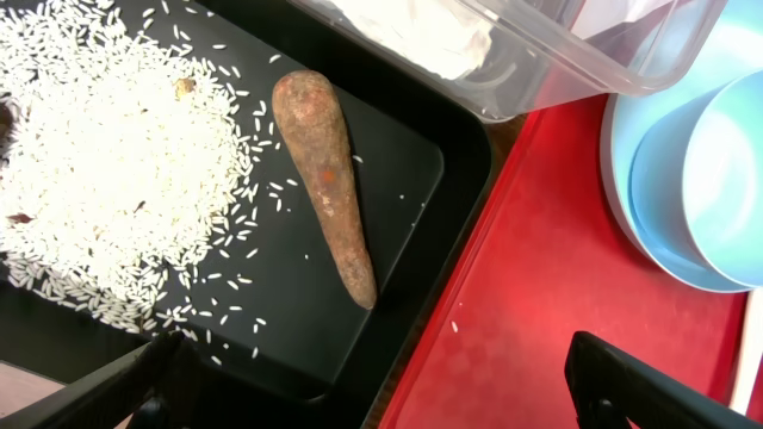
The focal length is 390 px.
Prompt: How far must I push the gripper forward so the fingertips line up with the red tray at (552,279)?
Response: 12.9cm.

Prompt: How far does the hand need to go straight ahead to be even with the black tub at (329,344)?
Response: 9.1cm.

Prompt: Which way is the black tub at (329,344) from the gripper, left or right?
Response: Left.

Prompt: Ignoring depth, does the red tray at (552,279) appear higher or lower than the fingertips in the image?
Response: Higher.

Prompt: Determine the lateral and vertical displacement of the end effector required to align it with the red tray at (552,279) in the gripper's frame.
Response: 10.8cm to the right, 7.0cm down.

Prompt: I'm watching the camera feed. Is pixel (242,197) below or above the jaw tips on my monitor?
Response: Above.

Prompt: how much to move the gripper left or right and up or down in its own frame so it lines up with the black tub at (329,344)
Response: 2.8cm to the left, 8.8cm down.

